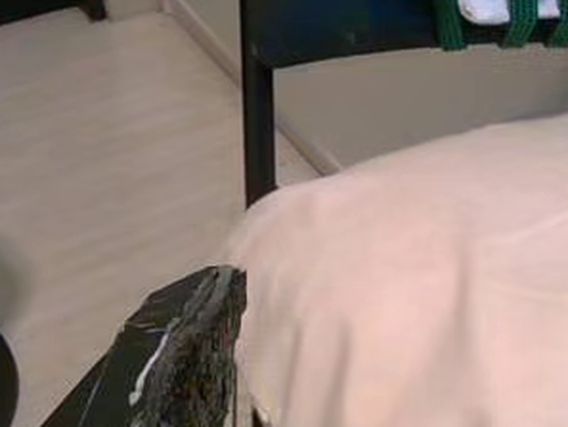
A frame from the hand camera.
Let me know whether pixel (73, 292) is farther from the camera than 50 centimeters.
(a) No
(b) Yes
(b) Yes
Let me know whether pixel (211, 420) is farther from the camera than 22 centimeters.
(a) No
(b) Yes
(a) No
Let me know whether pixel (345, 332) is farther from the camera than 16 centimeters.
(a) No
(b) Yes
(b) Yes
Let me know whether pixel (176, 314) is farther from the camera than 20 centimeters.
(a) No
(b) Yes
(a) No
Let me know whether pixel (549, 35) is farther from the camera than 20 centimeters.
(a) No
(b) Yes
(b) Yes
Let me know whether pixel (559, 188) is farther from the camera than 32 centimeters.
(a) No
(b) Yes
(b) Yes
